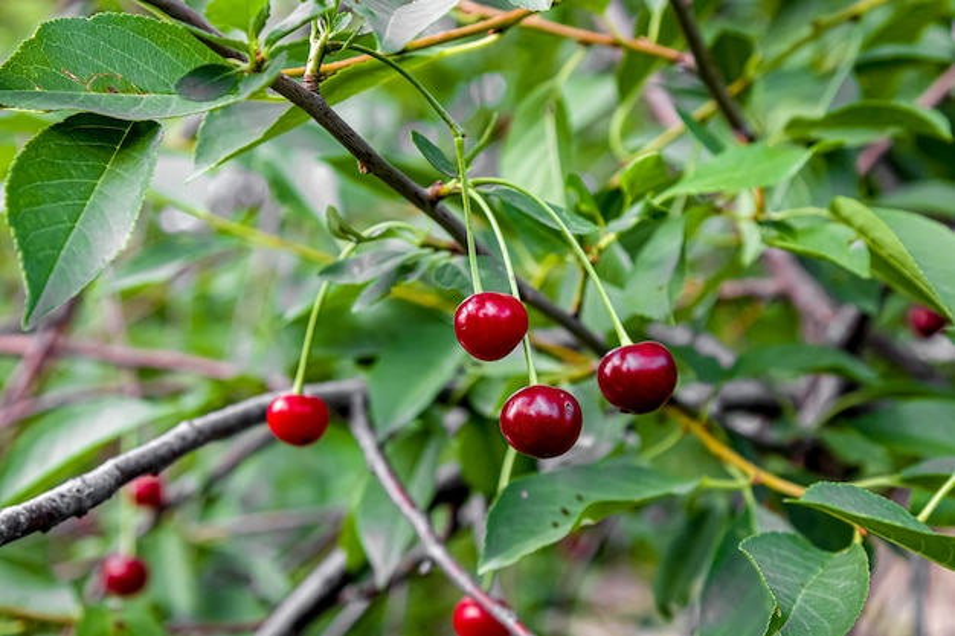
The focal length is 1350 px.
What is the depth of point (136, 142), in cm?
27.4
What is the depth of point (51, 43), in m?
0.264
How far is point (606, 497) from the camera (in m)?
0.320
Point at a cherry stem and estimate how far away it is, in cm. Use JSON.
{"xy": [572, 246], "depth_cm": 30.2}
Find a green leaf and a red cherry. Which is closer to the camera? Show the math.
Green leaf: pixel (566, 505), depth ~ 32.3 cm
Red cherry: pixel (540, 421), depth ~ 28.3 cm
Depths: 28.3 < 32.3
Closer to the camera: red cherry
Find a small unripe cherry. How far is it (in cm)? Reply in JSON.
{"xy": [298, 418], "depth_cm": 34.4}
